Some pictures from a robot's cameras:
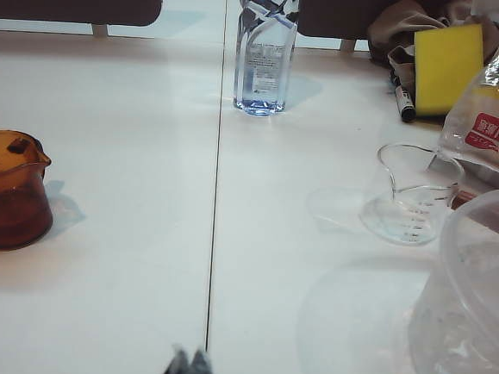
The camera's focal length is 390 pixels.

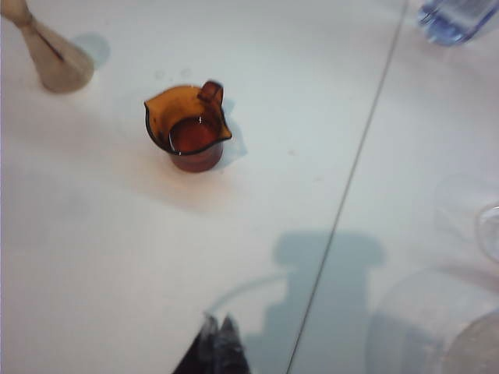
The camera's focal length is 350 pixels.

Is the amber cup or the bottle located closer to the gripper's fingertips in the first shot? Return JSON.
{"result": "amber cup"}
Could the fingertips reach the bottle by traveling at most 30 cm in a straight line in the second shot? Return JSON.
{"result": false}
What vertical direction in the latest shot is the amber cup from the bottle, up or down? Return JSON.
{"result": "down"}
